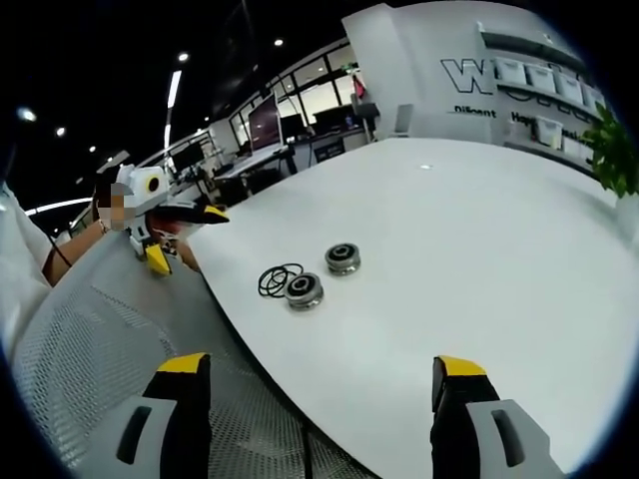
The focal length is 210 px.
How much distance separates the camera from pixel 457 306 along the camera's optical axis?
167 mm

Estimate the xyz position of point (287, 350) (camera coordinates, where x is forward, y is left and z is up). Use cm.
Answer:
(18.3, 3.3, -9.0)

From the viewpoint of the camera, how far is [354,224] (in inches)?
13.15

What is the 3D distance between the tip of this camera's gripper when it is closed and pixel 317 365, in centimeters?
5.2

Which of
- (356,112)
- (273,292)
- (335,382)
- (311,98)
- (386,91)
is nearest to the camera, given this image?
(335,382)

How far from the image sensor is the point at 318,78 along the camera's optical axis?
2643 millimetres

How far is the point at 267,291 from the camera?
0.257 m

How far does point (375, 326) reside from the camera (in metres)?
0.181

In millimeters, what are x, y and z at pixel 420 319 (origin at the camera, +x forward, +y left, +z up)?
(171, -89, -59)

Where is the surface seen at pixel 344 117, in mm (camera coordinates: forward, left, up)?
(2371, -297, 1824)

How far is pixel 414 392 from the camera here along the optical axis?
122mm

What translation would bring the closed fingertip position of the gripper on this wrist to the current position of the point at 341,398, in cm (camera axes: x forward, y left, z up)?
(1.0, -1.1, -4.9)

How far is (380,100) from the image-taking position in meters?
1.808

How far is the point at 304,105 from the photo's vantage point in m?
3.175

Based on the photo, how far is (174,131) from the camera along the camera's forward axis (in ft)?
10.907

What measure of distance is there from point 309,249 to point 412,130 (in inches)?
78.07

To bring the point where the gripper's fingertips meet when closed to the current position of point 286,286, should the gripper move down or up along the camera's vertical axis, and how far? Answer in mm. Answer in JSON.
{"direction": "up", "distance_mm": 26}

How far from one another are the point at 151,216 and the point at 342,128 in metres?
2.521

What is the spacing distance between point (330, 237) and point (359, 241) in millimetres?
49

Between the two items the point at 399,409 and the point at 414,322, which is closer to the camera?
the point at 399,409

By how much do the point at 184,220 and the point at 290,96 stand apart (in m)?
4.145

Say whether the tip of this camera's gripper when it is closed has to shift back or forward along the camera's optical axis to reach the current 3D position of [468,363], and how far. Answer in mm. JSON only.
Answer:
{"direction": "back", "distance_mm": 51}

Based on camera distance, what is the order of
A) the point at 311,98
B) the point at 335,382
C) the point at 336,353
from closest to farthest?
the point at 335,382 < the point at 336,353 < the point at 311,98

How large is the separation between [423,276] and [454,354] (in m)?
0.096

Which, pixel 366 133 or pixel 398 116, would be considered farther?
pixel 366 133

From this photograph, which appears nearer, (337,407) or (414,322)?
(337,407)

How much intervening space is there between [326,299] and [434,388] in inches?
6.11
